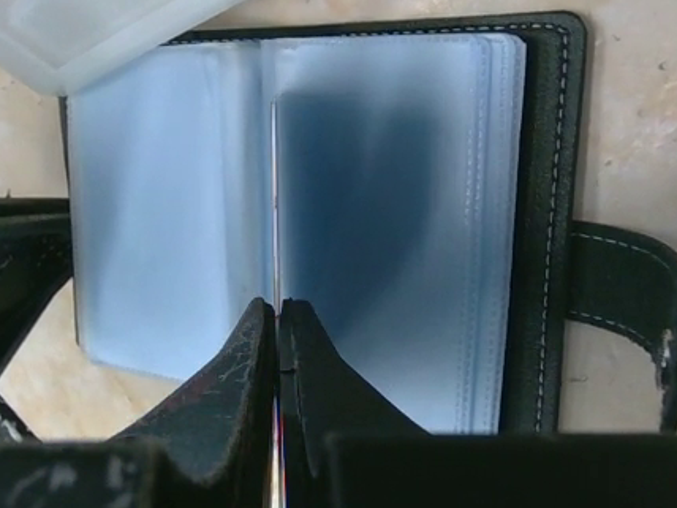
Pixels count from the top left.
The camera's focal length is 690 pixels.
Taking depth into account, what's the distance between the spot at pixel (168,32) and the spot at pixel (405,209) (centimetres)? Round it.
7
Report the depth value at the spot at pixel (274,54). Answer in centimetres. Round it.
16
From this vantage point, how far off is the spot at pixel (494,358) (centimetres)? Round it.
15
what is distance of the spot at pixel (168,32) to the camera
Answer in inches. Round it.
6
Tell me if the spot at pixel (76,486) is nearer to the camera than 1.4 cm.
No
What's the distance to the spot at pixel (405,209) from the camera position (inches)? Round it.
6
